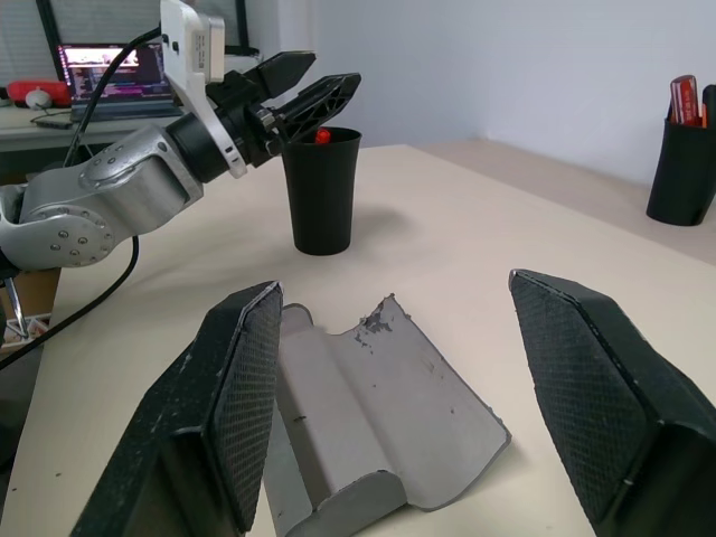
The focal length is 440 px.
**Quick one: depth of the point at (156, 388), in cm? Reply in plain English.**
The point at (156, 388) lies at roughly 6.5 centimetres from the camera.

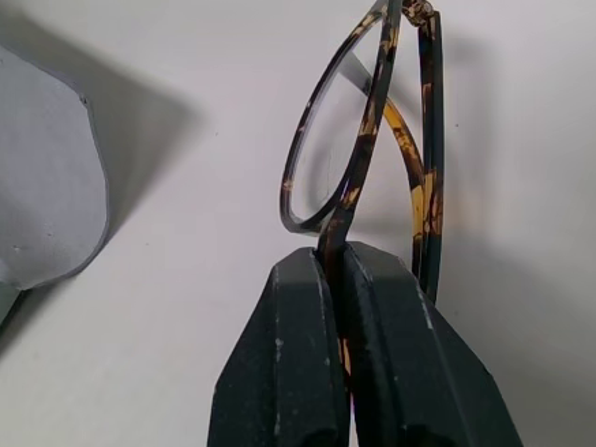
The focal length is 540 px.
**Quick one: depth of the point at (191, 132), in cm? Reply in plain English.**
The point at (191, 132) lies at roughly 16.7 centimetres from the camera.

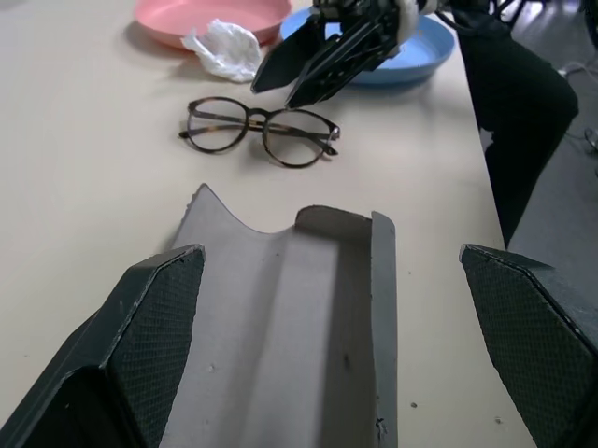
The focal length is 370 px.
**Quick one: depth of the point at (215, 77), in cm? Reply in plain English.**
The point at (215, 77) lies at roughly 37.0 centimetres from the camera.

